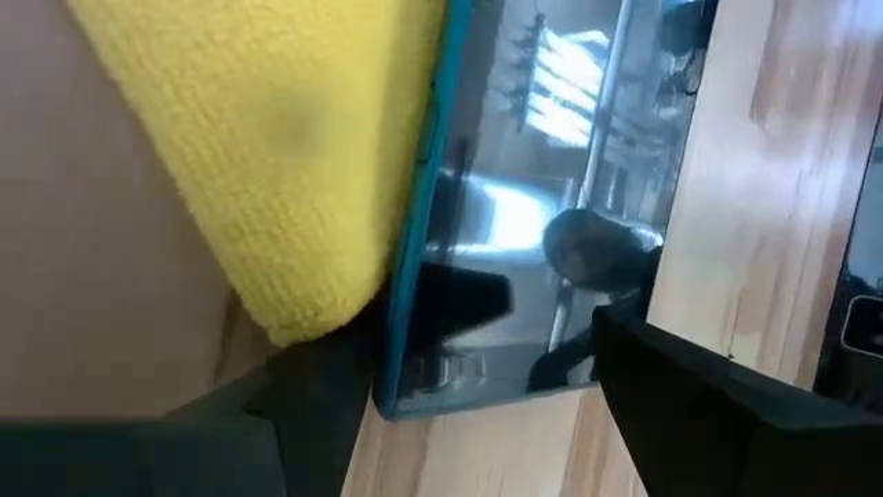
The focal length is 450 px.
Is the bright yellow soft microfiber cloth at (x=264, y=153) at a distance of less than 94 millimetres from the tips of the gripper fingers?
Yes

